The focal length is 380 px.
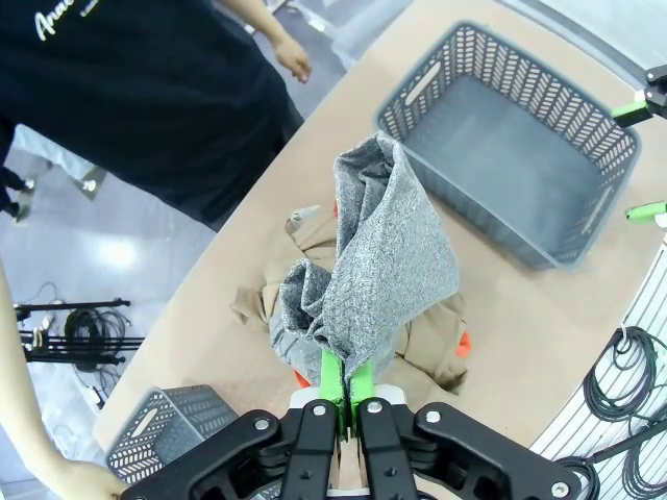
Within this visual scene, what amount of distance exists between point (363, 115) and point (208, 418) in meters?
0.52

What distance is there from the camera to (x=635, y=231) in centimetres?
44.8

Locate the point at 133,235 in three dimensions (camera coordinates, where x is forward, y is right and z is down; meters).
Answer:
(1.731, -1.012, -0.080)

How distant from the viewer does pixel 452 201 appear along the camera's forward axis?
48.9 cm

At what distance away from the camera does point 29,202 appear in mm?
2074

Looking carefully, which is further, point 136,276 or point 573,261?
point 136,276

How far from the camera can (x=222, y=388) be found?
1.877 feet

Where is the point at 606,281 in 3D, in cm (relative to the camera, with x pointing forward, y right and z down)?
(45.3, 40.0, 4.4)

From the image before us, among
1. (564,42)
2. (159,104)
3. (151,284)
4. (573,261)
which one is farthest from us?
(151,284)

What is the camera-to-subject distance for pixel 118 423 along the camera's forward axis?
616 millimetres

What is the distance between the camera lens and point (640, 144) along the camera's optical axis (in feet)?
1.16

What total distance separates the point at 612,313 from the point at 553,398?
0.501ft

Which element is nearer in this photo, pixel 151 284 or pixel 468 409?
pixel 468 409

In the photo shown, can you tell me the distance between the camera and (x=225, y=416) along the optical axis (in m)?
0.53

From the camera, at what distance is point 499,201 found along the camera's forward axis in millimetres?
506

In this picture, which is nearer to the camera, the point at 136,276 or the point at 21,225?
the point at 136,276

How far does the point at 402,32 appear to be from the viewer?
584mm

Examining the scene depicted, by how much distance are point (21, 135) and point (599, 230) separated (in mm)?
2059

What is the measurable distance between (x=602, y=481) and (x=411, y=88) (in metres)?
0.80

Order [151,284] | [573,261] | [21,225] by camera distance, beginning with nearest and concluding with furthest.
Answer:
[573,261]
[151,284]
[21,225]

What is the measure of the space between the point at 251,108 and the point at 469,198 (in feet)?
1.31

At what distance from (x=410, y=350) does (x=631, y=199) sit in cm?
42.4

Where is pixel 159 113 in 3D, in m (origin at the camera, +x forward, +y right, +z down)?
(0.475, -0.248, -0.198)
